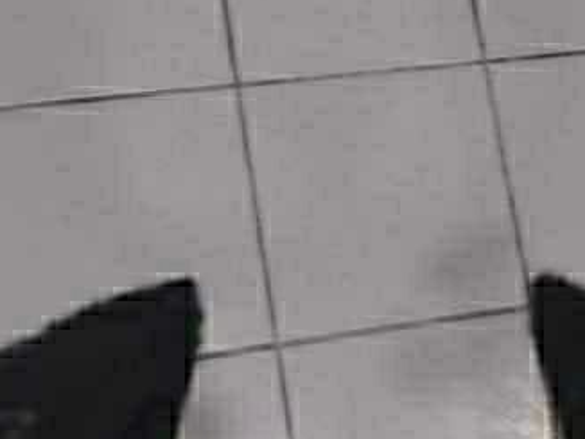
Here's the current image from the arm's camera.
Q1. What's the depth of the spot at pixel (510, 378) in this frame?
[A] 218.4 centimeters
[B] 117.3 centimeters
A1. B

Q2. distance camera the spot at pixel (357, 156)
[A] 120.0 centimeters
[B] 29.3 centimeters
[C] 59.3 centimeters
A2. A

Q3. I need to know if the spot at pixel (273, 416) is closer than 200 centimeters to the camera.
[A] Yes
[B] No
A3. A

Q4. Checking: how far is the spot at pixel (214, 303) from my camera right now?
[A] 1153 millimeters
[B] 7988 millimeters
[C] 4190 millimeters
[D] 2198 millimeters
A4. A

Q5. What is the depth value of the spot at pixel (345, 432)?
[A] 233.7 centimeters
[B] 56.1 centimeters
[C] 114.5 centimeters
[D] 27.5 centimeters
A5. C

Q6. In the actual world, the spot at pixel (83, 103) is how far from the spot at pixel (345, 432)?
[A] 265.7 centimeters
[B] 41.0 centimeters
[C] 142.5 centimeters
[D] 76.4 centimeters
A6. B

